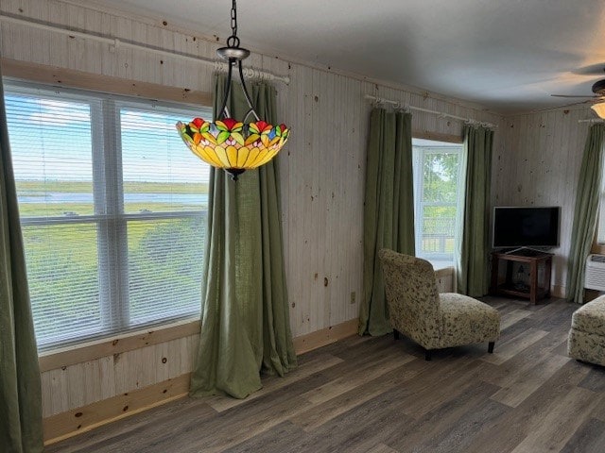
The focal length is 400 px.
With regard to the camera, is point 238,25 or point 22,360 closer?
point 22,360

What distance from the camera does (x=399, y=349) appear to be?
3609 mm

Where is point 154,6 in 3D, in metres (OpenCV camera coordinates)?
(-0.85, -1.26, 2.29)

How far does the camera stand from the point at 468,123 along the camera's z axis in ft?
15.7

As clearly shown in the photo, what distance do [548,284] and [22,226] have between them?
5672 mm

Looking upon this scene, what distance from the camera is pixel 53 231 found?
225 centimetres

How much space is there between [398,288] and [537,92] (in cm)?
271

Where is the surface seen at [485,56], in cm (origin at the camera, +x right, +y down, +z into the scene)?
(142, -132, 309)

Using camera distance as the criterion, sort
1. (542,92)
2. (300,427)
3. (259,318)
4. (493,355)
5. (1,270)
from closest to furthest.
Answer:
1. (1,270)
2. (300,427)
3. (259,318)
4. (493,355)
5. (542,92)

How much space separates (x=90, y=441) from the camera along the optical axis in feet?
7.51

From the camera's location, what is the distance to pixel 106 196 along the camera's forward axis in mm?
2408

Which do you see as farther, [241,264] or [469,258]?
[469,258]

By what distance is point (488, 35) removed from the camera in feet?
8.72

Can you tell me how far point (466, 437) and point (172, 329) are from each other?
76.7 inches

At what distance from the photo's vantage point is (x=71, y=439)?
2.30 meters

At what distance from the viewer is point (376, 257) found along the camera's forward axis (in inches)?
154

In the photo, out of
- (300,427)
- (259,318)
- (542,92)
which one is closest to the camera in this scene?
(300,427)

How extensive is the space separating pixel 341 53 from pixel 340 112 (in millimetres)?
605

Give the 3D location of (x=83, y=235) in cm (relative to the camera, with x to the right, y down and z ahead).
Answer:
(-129, 5, 235)

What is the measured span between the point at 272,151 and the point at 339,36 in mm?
1600

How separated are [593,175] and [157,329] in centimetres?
507

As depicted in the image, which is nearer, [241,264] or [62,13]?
[62,13]

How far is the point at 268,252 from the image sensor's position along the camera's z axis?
297 cm
